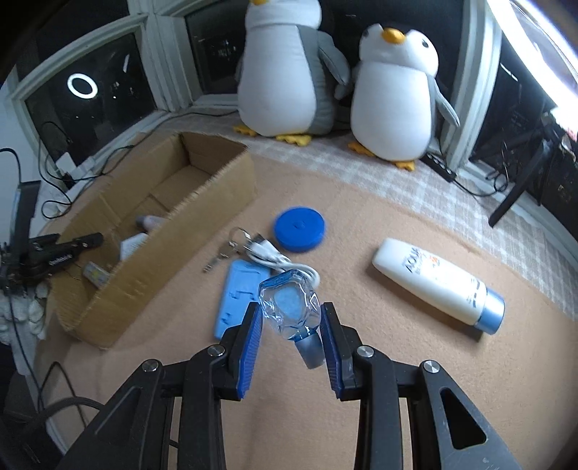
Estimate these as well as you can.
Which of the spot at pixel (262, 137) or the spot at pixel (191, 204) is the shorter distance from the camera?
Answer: the spot at pixel (191, 204)
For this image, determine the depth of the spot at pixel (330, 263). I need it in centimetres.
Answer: about 20.4cm
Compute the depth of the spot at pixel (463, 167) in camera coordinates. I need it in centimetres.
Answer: about 27.5cm
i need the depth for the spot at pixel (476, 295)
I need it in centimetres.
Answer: about 14.1cm
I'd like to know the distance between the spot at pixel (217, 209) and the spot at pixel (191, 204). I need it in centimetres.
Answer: about 3.7cm
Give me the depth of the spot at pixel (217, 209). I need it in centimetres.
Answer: about 20.9cm
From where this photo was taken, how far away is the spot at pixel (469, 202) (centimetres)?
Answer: about 23.9cm
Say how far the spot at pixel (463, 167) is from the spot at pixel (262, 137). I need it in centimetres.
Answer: about 35.7cm
